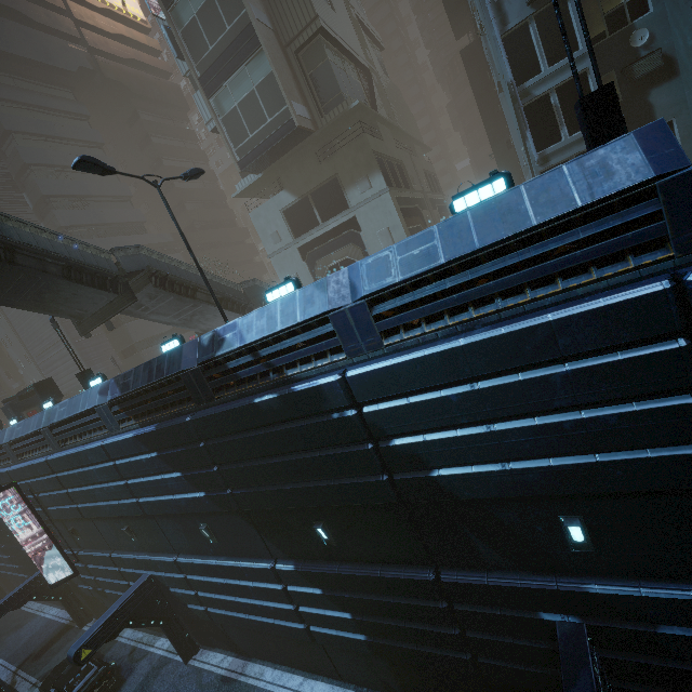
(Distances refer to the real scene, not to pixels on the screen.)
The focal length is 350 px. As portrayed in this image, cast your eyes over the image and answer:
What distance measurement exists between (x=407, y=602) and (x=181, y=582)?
37.3 feet

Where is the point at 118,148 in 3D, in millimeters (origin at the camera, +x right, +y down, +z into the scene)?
(-30917, -26805, 47000)

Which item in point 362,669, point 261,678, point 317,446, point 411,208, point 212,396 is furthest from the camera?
point 411,208

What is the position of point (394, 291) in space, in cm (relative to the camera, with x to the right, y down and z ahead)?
(102, -116, 734)

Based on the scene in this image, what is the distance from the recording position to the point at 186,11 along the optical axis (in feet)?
77.3

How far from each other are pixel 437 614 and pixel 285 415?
270 inches

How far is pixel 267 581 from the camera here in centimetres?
1250

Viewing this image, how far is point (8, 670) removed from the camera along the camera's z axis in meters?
22.4

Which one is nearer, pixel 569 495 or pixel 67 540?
pixel 569 495

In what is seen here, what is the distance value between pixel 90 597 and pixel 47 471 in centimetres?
1168

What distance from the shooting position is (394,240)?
25.8 m

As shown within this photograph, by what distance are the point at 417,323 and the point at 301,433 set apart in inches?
167

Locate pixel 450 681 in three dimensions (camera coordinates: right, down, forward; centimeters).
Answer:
(320, 1029, 1060)

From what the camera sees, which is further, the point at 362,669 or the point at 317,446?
the point at 362,669

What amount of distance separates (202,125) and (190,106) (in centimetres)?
651

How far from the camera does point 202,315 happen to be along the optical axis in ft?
68.5

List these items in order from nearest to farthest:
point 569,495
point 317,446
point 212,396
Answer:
point 569,495
point 317,446
point 212,396

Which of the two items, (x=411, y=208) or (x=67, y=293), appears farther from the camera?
(x=411, y=208)

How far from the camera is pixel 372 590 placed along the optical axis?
10.2 m

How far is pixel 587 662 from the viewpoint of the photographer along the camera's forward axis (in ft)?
22.9

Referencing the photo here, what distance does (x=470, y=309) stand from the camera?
22.1ft

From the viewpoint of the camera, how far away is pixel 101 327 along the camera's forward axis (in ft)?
117

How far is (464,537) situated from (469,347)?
16.6 ft
